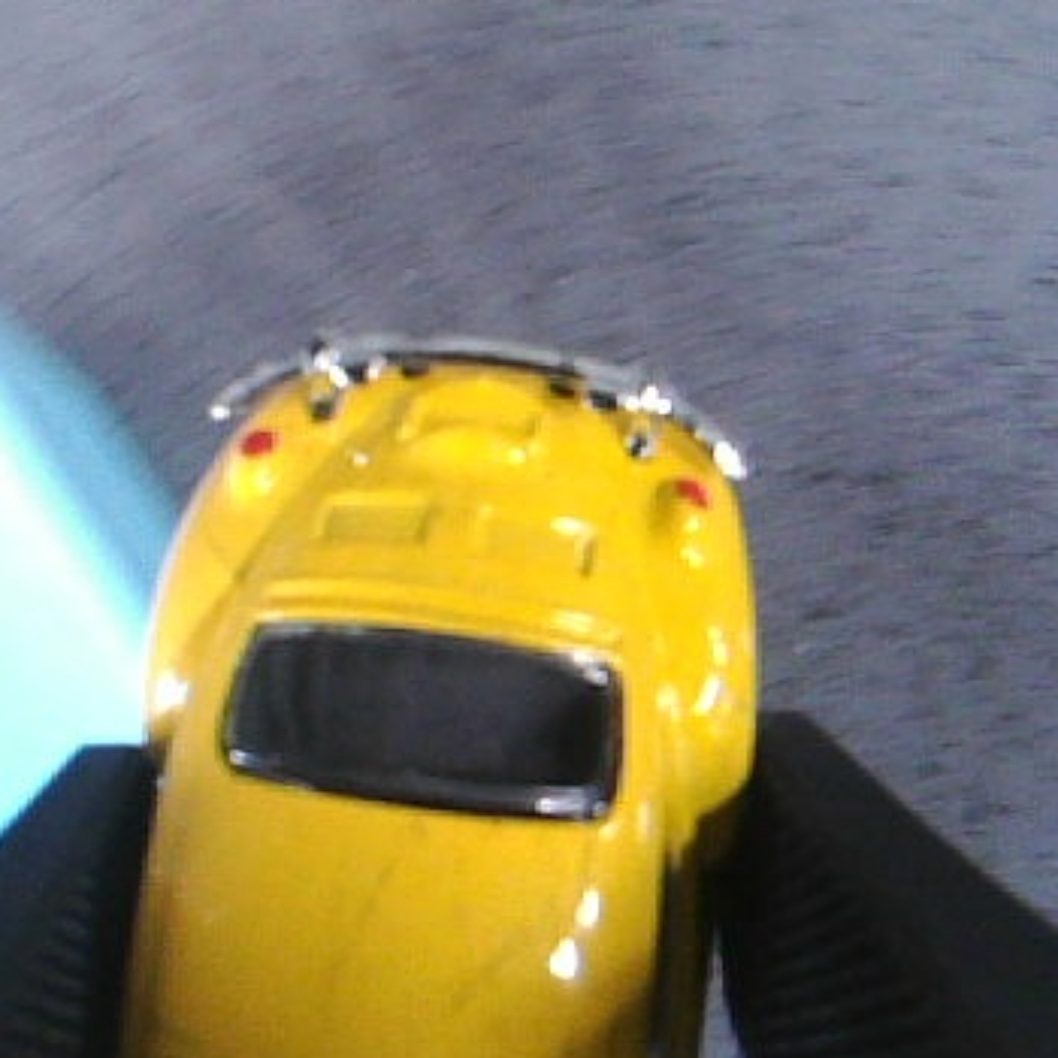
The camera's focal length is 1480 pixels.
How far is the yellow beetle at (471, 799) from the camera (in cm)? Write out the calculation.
Real size ≈ 4.0 cm
Edges: (163, 778), (727, 818)
Size in pixels = √((727 - 163)² + (818 - 778)²) = 565 px
Distance from the camera = focal length × real size / size in pixels = 1480 × 4.0 / 565 = 10.5 cm
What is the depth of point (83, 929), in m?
0.092
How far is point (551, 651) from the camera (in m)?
0.097
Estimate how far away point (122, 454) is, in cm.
36.6
